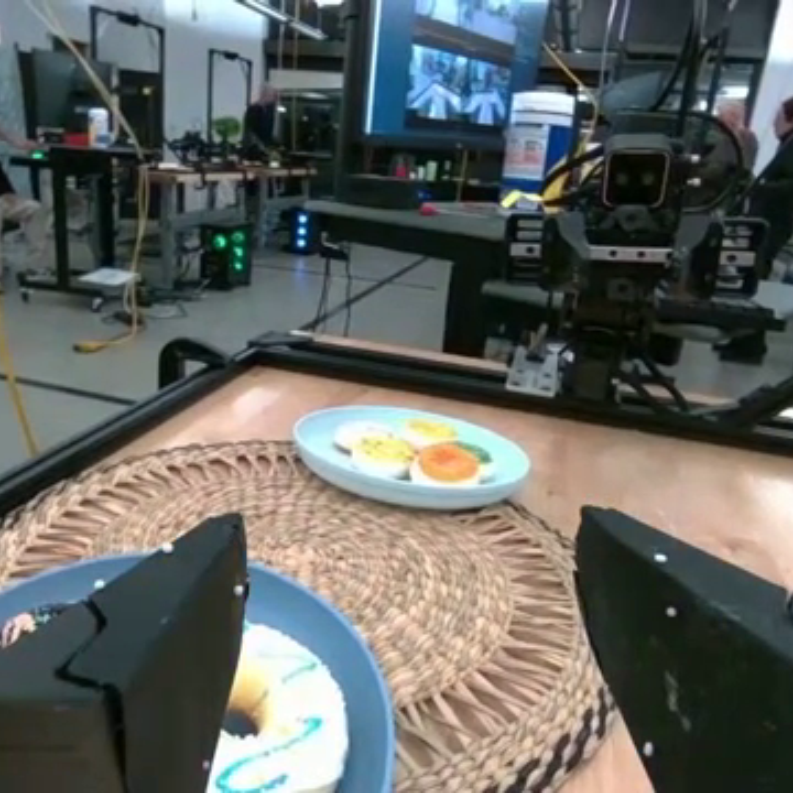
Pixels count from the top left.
Of the light blue plate @ (395,492) and the white-frosted donut @ (287,758), the one closer to the gripper's fingertips is the white-frosted donut.
